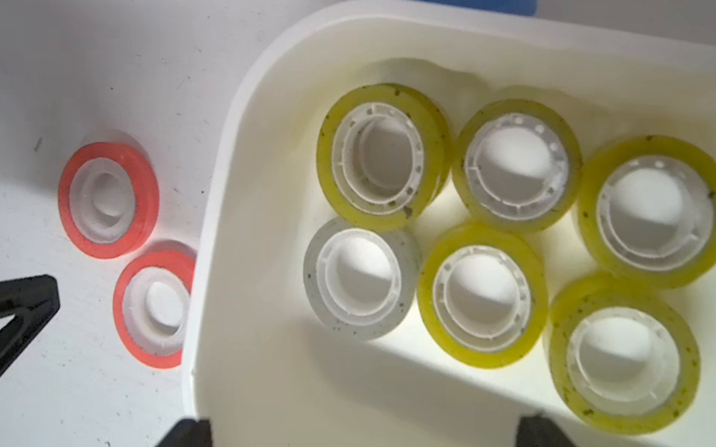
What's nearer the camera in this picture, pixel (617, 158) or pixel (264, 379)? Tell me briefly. The closer one is pixel (617, 158).
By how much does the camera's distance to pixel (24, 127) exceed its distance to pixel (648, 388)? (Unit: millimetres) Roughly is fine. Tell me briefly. My estimate is 75mm.
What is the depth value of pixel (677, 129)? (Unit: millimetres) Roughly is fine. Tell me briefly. I'd say 181mm.
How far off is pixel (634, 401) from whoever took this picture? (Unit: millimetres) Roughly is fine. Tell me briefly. Depth: 186mm.
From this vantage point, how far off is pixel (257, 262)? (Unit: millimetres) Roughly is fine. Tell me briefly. Its depth is about 197mm.
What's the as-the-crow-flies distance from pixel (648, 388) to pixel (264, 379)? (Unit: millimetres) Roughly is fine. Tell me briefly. It's about 143mm.
